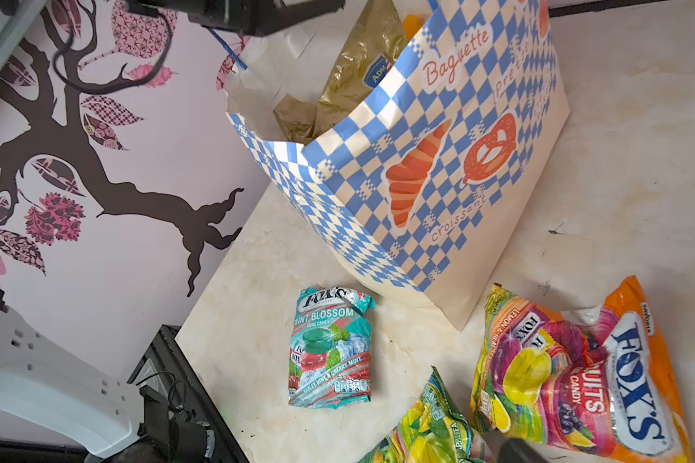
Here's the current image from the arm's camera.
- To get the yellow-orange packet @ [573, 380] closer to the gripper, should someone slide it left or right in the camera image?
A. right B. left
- B
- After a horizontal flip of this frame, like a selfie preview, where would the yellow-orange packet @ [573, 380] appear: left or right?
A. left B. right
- A
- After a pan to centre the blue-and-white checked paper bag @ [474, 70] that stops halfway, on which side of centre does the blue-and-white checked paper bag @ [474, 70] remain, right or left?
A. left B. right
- B
